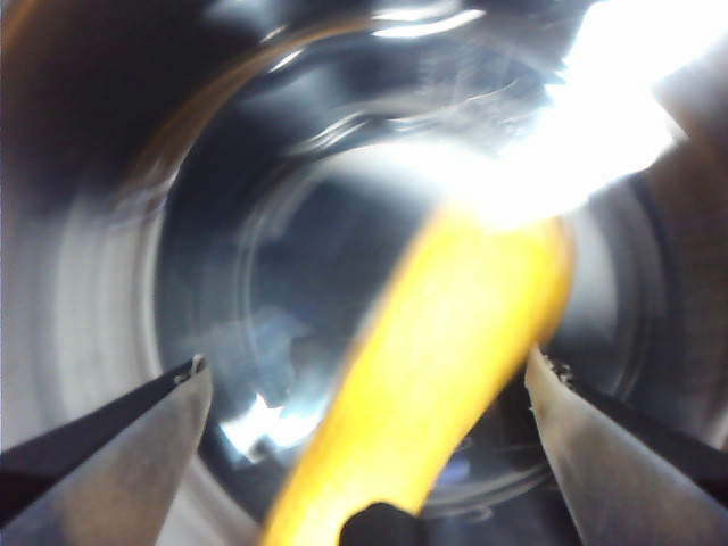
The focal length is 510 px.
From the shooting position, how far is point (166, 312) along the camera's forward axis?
0.174 metres

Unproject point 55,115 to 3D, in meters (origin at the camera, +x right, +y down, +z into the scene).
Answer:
(-0.084, -0.041, 0.136)

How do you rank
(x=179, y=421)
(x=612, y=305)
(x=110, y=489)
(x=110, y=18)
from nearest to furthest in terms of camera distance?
(x=110, y=489) → (x=179, y=421) → (x=110, y=18) → (x=612, y=305)

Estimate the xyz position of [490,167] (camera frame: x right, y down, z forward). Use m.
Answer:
(0.040, -0.035, 0.175)

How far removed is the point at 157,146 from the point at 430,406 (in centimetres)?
11.5

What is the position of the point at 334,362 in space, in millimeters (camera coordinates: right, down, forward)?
(-13, 30, 171)

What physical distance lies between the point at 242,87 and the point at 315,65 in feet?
0.079

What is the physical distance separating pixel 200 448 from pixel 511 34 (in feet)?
0.534

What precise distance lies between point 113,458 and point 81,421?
11 millimetres

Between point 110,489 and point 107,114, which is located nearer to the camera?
point 110,489

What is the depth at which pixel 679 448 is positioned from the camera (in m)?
0.089

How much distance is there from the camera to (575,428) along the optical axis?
110 millimetres

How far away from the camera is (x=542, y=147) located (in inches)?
6.58

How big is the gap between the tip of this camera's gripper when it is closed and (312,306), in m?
0.051

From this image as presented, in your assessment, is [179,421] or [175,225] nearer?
[179,421]

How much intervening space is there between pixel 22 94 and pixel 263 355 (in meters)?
0.101

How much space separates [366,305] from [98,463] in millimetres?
102

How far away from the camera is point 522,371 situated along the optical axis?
0.143 meters

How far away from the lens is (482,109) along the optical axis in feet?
0.564

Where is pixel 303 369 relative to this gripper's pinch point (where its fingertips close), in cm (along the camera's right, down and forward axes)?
(-2.3, 0.7, 3.9)

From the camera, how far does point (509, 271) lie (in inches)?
4.87

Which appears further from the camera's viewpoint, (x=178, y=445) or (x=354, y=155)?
(x=354, y=155)

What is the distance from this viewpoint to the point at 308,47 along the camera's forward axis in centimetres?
16.1

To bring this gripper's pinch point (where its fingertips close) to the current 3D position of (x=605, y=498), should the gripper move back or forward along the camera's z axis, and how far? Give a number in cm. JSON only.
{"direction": "back", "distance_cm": 3.4}

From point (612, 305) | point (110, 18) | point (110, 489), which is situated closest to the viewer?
point (110, 489)

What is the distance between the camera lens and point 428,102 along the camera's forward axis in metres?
0.175

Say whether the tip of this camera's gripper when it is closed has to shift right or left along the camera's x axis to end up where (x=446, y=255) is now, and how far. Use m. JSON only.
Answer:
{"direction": "right", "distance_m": 0.018}
